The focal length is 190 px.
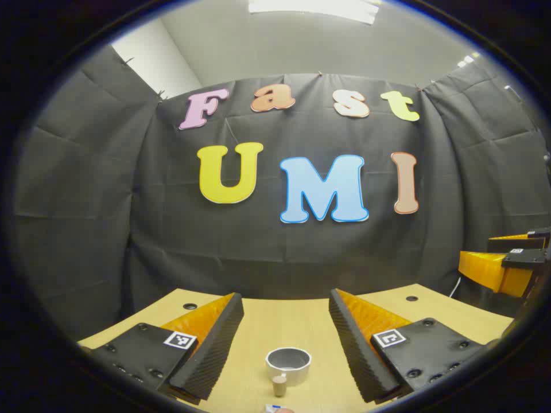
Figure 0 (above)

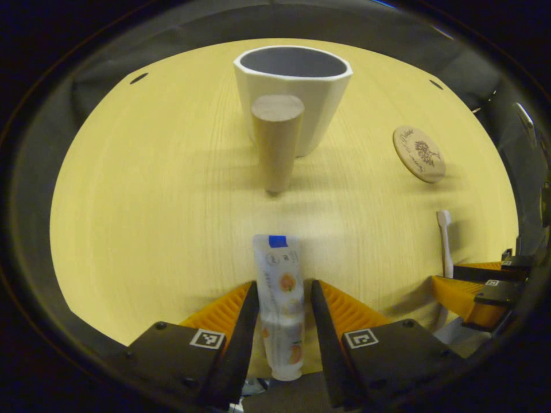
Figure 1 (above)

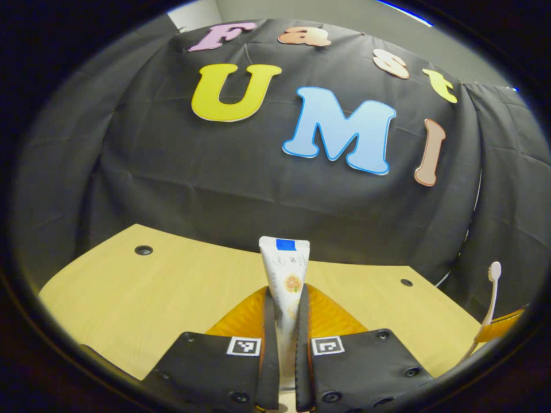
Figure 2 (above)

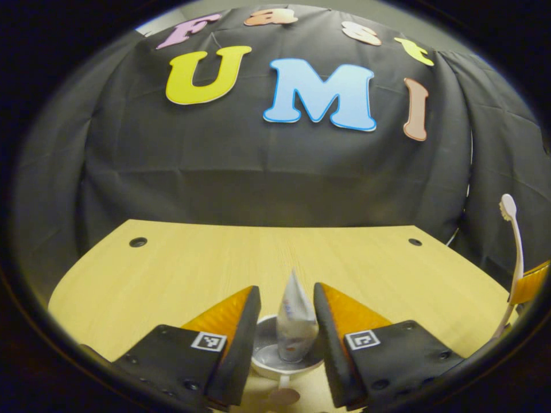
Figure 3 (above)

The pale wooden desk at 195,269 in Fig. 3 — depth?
Roughly 13.7 in from the viewpoint.
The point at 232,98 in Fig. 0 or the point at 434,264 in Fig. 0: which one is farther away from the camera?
I think the point at 232,98 in Fig. 0.
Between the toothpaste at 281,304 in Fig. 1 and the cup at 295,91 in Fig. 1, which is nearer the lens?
Looks like the cup.
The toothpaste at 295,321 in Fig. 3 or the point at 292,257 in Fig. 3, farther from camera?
My answer is the point at 292,257 in Fig. 3.
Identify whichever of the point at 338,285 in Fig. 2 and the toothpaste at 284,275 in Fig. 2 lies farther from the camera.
The point at 338,285 in Fig. 2 lies farther out.
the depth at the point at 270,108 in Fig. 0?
Roughly 29.4 in.
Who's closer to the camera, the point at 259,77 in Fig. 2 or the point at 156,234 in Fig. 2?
Pretty sure it's the point at 259,77 in Fig. 2.
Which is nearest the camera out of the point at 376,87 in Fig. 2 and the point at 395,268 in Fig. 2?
It looks like the point at 376,87 in Fig. 2 is nearer.
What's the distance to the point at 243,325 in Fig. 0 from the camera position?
I'd say 18.1 in.
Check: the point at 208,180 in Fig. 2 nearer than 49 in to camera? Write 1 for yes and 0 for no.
1
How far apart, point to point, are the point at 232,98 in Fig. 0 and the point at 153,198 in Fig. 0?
Estimated: 27.2 in.
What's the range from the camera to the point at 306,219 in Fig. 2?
Close to 23.3 in.
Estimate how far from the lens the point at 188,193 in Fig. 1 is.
About 6.6 in from the camera.
